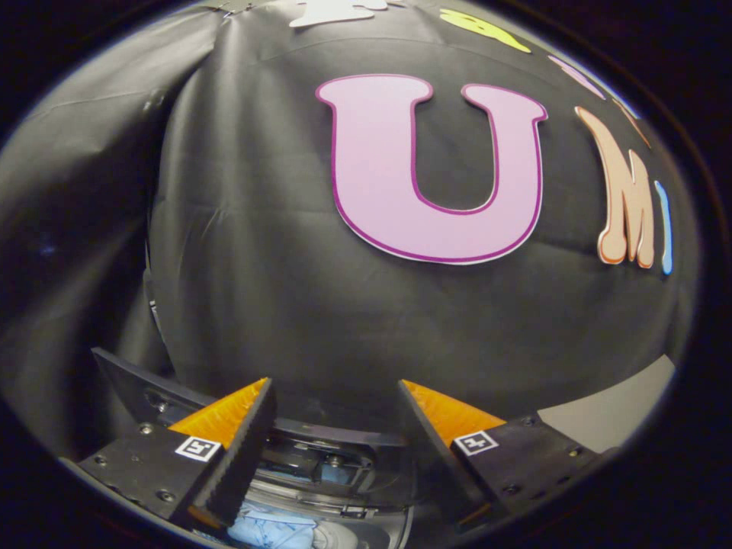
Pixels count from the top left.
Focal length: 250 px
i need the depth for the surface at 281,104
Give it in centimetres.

about 23.6cm

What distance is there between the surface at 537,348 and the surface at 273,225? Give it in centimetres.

about 34.7cm

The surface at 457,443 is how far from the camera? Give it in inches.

about 2.6in

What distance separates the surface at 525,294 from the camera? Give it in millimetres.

about 233mm

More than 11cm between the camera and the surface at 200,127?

yes

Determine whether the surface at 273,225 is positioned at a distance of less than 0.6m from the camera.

yes

